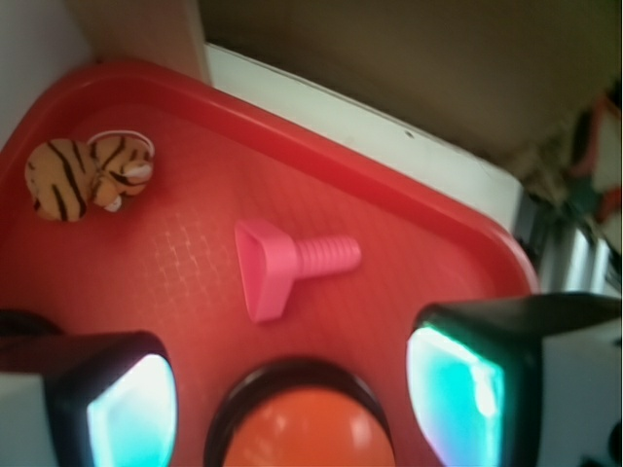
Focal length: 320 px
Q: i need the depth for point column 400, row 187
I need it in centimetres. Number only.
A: 17
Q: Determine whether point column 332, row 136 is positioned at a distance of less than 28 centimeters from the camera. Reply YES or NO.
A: YES
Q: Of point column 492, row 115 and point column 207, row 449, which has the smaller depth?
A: point column 207, row 449
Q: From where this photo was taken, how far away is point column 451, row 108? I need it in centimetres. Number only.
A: 19
